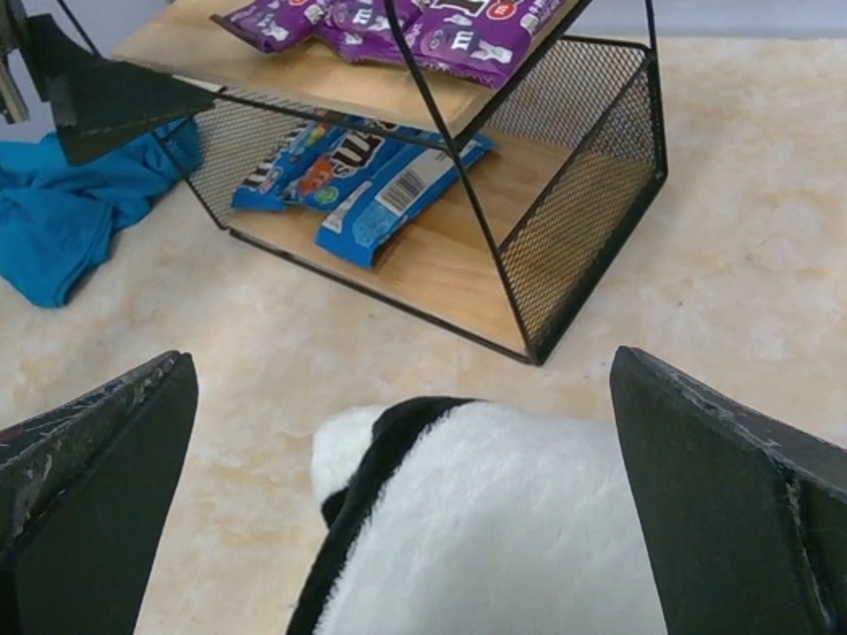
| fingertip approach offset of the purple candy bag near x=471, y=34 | 17.2 cm |
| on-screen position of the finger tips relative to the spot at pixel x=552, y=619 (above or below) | above |
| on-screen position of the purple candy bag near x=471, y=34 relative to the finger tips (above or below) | above |
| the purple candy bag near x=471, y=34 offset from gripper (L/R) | 2.4 cm to the right |
